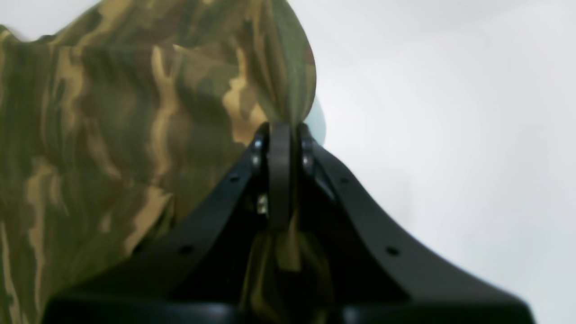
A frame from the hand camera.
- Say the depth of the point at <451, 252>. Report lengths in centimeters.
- 13.6 centimeters
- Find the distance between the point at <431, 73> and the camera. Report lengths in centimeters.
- 14.9 centimeters
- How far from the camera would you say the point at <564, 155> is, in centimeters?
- 13.4 centimeters
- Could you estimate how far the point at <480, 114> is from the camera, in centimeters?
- 14.3 centimeters
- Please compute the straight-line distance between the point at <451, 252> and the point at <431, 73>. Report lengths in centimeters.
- 10.5 centimeters
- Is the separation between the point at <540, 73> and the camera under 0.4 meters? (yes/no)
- Yes
